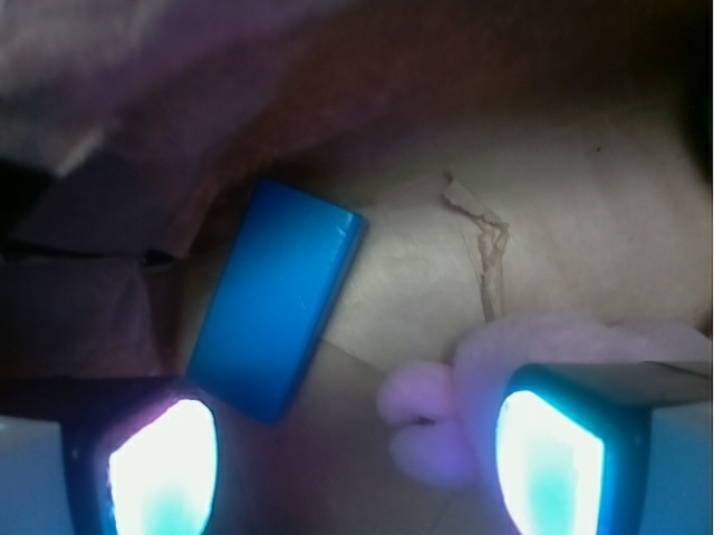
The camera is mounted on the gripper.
The point at 423,101 vs the pink plush bunny at 480,372, which is nearer the lens?
[A] the pink plush bunny at 480,372 [B] the point at 423,101
A
What's the distance to the point at 407,148 from the camera position?
[A] 11 cm [B] 16 cm
A
Given 20 cm, is the blue block at 278,297 nearer the camera than that?
[A] No [B] Yes
B
